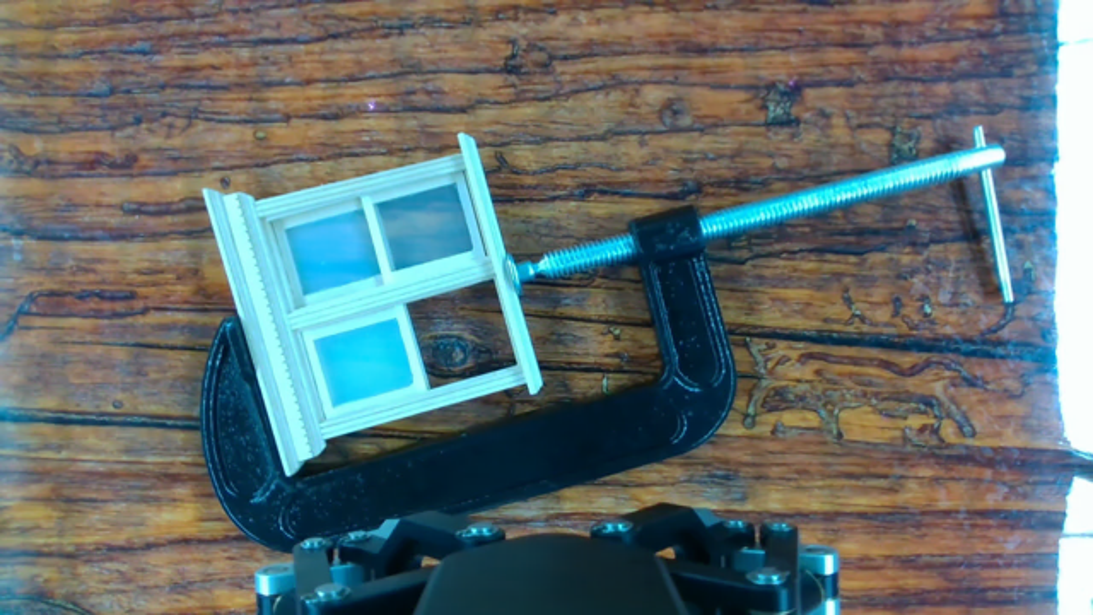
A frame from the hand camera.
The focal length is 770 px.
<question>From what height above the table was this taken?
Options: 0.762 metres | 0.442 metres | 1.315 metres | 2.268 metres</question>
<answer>0.442 metres</answer>
